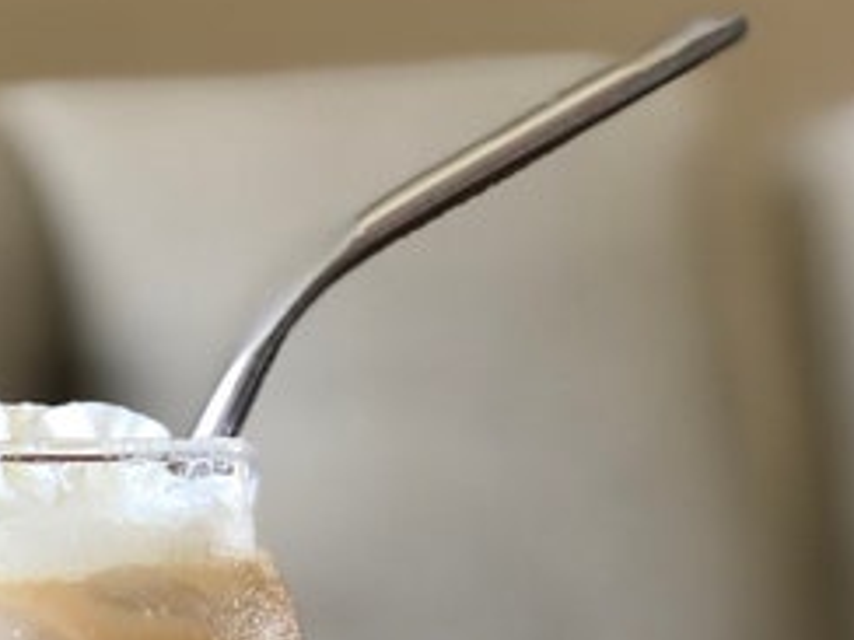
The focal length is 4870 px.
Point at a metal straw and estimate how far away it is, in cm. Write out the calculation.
Pixel: (453, 194)
Opposite edges: (194, 431), (740, 19)
Size in the image = sqrt((740 - 194)**2 + (431 - 19)**2) = 684 px
Actual size ~ 7.6 cm
Depth = focal length * actual size / size in the image = 4870 * 7.6 / 684 = 54.1 cm
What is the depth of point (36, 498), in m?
0.52
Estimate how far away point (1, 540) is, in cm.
51.8
